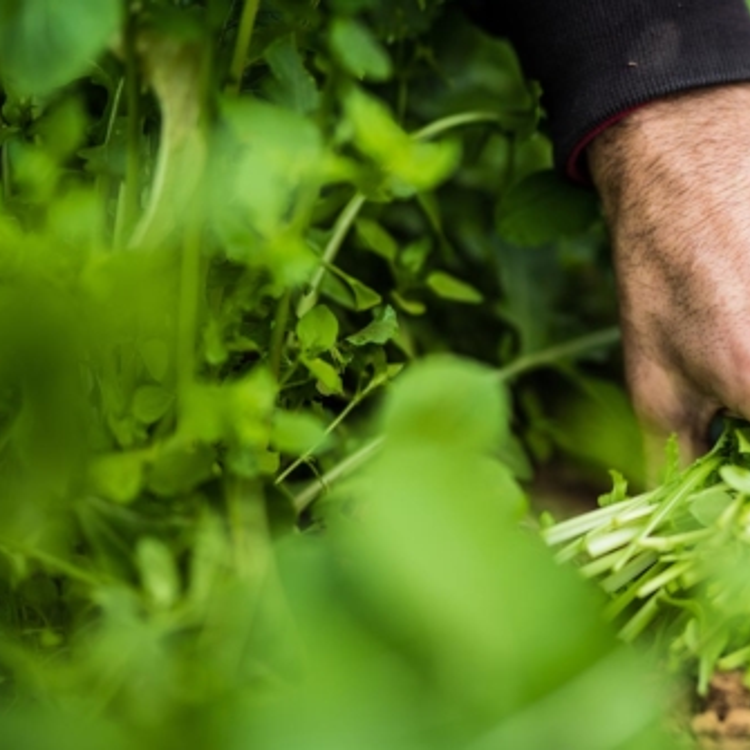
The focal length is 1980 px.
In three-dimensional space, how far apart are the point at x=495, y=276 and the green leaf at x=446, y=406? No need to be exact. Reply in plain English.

Just about 28 cm.

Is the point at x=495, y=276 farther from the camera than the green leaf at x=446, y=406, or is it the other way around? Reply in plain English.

The point at x=495, y=276 sits farther back.

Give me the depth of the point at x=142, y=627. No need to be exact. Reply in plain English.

Roughly 54 cm from the viewpoint.

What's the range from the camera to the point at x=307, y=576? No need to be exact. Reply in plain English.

I'd estimate 55 cm.

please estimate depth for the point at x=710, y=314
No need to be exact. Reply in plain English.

It's roughly 66 cm from the lens.

